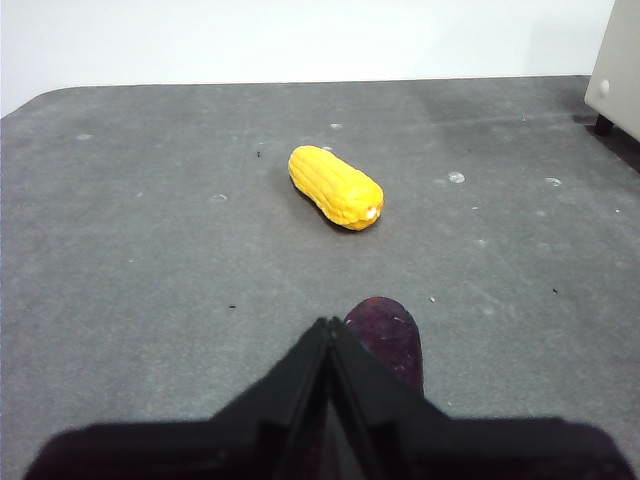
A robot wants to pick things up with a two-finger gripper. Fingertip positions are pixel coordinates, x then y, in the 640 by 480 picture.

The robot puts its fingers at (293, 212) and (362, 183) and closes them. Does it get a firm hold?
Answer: Yes

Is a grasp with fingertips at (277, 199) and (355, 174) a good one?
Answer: Yes

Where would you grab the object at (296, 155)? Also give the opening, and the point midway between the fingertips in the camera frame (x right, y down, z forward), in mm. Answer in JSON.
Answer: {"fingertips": [[310, 216], [390, 212]], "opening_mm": 67, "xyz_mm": [19, -22, 379]}

